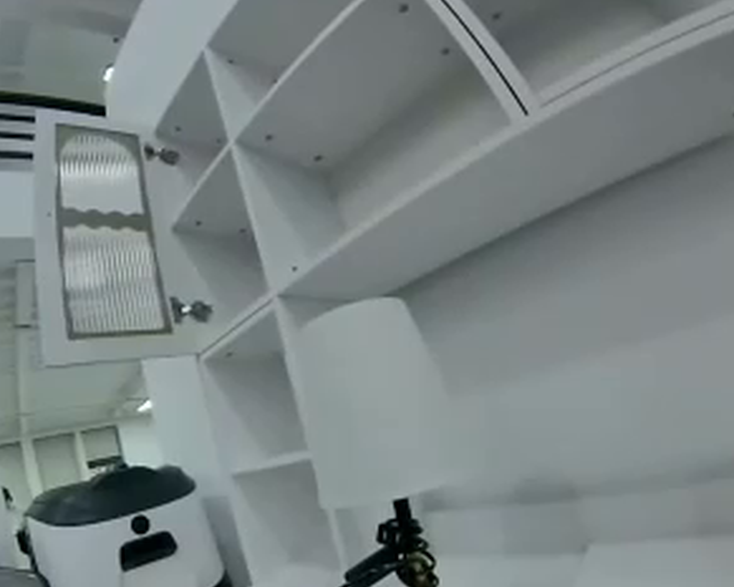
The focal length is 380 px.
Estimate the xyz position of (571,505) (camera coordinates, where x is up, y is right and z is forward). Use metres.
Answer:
(-0.287, 0.320, 0.493)

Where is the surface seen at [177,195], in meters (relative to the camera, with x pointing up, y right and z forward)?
(0.257, -0.434, 0.870)

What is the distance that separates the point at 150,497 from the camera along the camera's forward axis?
78.5 cm

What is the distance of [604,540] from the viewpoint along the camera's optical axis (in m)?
0.45

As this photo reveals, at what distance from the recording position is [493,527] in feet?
1.80

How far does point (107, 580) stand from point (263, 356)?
68.8 cm

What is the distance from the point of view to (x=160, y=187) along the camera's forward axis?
2.762 feet

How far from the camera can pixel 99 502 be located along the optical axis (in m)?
0.69

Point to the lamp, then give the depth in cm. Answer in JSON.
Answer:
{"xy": [404, 555], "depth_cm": 30.7}

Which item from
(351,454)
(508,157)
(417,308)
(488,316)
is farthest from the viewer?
(417,308)

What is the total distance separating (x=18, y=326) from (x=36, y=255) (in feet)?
8.32

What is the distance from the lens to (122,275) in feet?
2.20

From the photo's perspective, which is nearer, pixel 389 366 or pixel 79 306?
pixel 389 366

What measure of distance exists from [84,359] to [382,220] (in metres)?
0.53

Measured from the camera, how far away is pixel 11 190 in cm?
151.8

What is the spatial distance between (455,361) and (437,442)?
0.37 metres

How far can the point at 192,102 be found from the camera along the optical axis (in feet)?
2.88

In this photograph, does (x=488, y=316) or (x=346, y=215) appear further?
(x=346, y=215)
